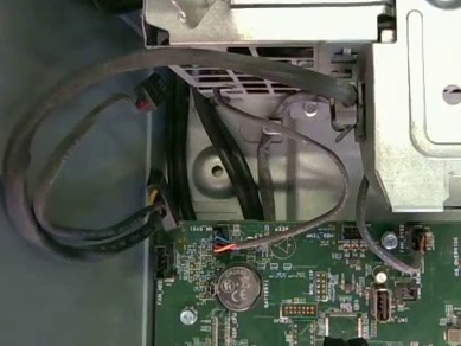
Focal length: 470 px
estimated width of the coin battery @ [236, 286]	0.021 m
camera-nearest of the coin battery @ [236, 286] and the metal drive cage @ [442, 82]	the metal drive cage
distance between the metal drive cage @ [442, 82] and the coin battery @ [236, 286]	0.131 m
